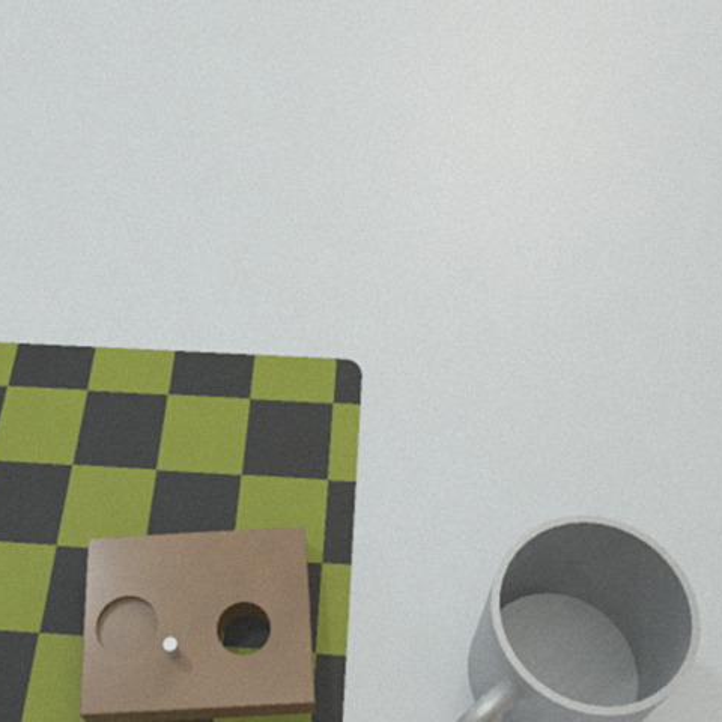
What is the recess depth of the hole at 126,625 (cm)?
0.5cm
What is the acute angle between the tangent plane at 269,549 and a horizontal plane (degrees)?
0°
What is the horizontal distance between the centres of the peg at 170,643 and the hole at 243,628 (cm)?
3.3cm
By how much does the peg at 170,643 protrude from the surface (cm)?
1.5cm
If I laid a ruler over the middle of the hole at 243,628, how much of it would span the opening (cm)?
2.5cm
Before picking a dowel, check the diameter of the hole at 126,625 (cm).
2.8cm
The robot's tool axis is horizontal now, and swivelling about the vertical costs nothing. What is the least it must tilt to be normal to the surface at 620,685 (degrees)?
90°
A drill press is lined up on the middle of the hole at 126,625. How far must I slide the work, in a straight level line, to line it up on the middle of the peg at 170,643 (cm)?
2.6cm
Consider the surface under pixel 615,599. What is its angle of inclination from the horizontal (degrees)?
90°
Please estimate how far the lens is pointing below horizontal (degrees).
60°
